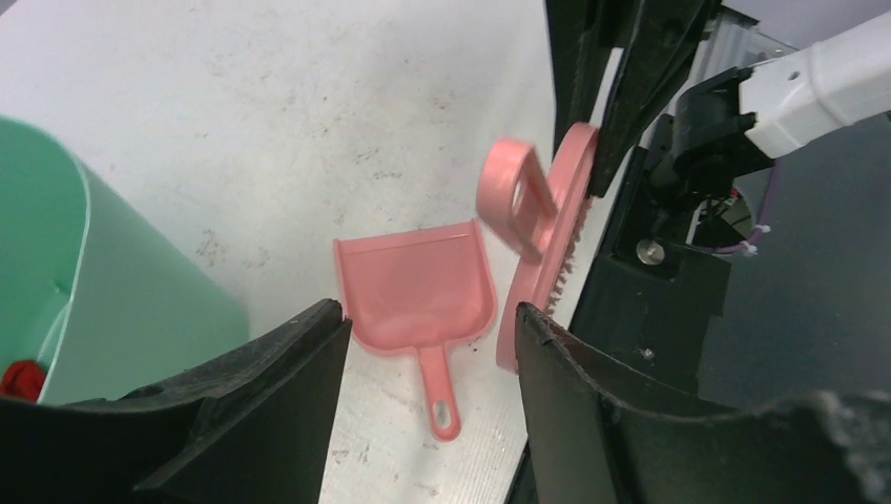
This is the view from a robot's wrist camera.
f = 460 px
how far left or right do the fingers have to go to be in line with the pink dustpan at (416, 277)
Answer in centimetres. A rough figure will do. left by 2cm
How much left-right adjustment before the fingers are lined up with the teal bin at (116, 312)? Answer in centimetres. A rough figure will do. left by 13cm
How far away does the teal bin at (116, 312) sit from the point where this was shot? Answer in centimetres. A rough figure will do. 19cm
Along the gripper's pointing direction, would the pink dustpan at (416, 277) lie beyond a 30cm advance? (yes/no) no
